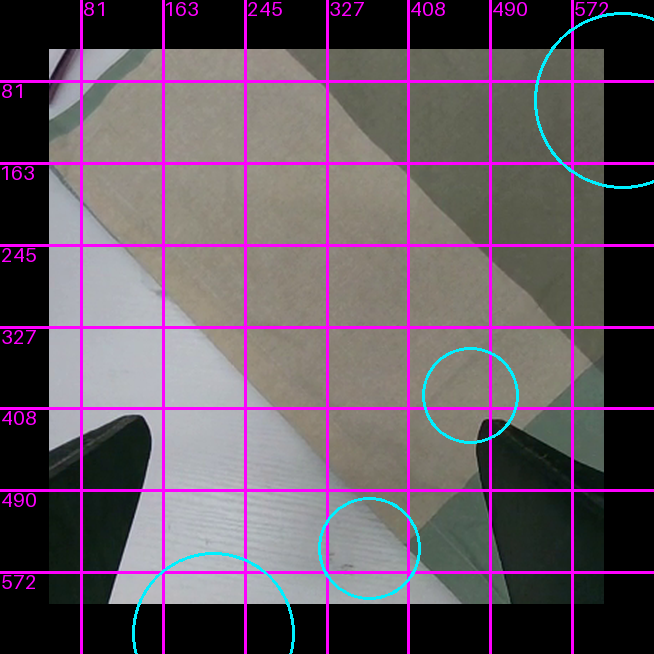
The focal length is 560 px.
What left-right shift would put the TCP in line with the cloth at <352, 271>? Right by 1.6 cm.
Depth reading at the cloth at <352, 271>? Approx. 32.9 cm.
